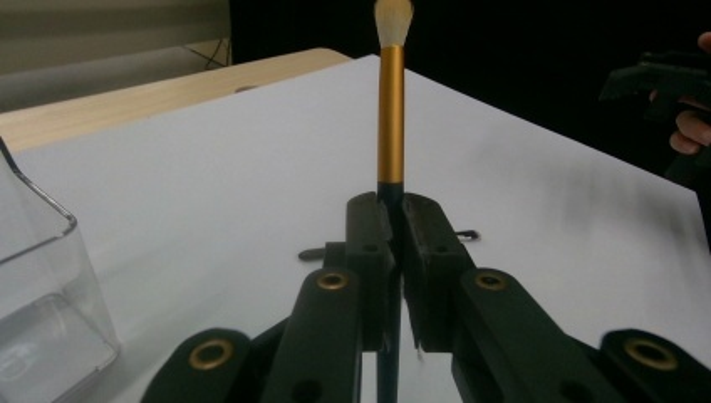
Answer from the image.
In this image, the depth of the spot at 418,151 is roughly 39.6 cm.
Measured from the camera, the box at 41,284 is 12.4 cm away.
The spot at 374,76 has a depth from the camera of 54.7 cm.
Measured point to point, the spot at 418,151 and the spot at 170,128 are 24.7 cm apart.
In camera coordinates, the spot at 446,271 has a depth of 7.4 cm.
